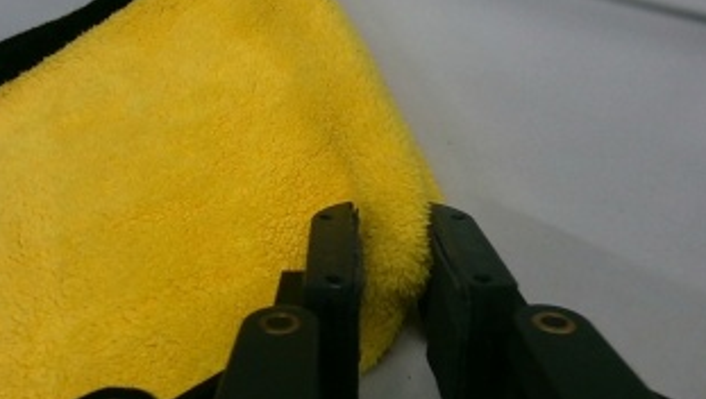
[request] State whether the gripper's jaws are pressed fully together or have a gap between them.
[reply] The jaws have a gap between them, with fabric in it.
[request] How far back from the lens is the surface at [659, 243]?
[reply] 11 cm
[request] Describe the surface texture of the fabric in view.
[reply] It has a soft, fuzzy, plush texture.
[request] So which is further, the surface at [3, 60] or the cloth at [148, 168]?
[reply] the surface at [3, 60]
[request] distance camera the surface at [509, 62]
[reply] 14 cm
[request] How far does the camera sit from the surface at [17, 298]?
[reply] 12 cm
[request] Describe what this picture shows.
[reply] A dark two-jawed gripper is positioned around the edge of a fluffy yellow towel lying on a pale, whitish-grey surface.
